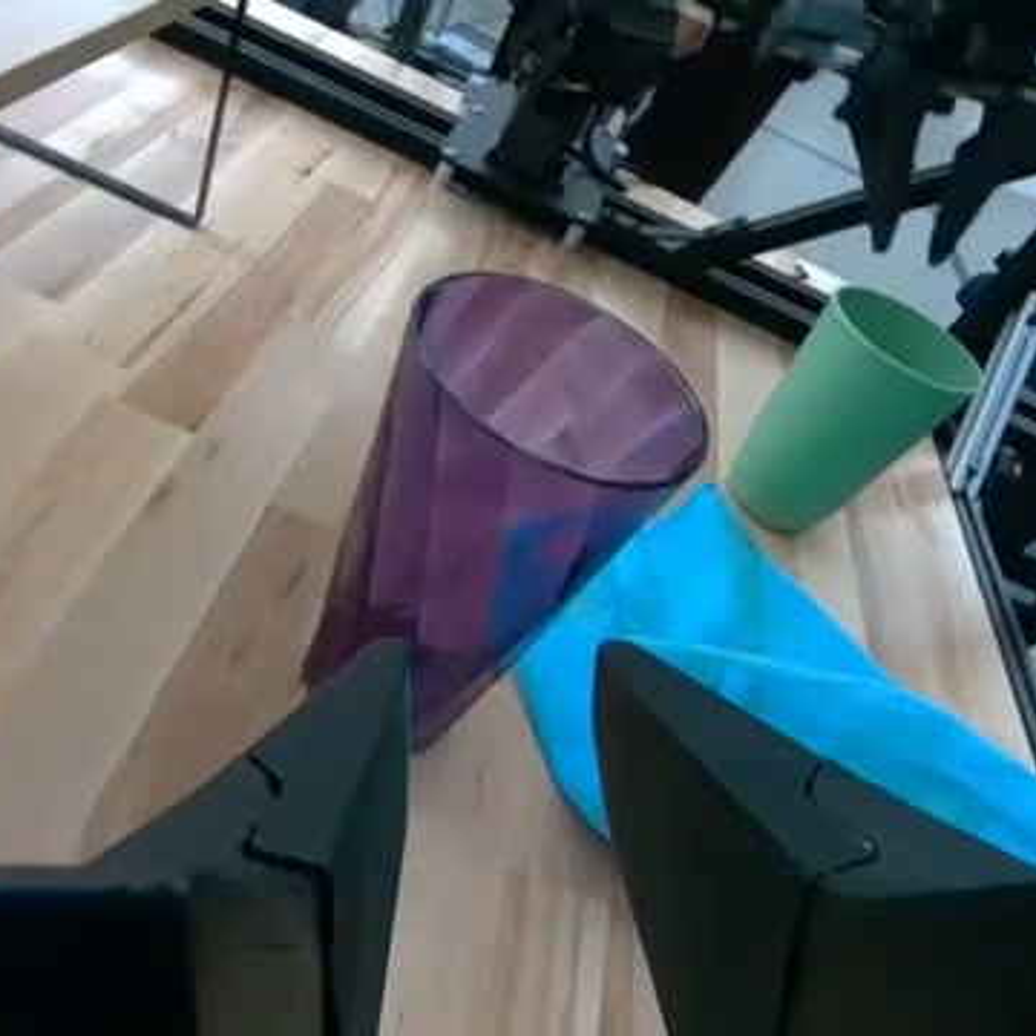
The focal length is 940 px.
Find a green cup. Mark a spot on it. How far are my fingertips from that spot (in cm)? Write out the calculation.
Where the fingertips would meet: pixel (518, 689), depth ≈ 11.0 cm
Green cup: pixel (882, 375), depth ≈ 44.9 cm
Ahead = object depth - fingertip depth = 44.9 - 11.0 = 33.9 cm
Right of the fingertips ≈ 20.8 cm
Down from the fingertips ≈ -9.2 cm
Total distance = sqrt(ahead^2 + right^2 + down^2) = sqrt(33.9^2 + 20.8^2 + (-9.2)^2) = 40.8 cm
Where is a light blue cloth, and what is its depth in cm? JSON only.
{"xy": [692, 594], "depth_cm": 44.9}
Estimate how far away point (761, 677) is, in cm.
39.9
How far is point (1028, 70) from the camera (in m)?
0.406
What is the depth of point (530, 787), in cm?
35.6
